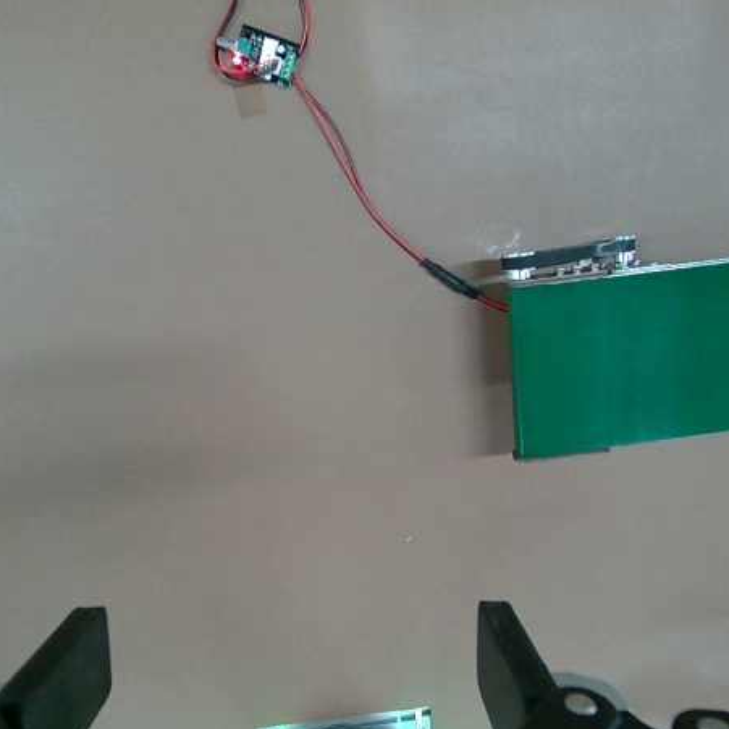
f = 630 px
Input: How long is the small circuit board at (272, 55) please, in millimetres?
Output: 52 millimetres
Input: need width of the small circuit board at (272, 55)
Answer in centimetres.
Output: 3.2 centimetres
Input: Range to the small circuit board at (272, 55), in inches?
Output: 20.0 inches
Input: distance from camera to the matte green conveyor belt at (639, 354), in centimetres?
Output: 52.2 centimetres
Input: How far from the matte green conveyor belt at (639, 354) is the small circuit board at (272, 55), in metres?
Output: 0.391 metres
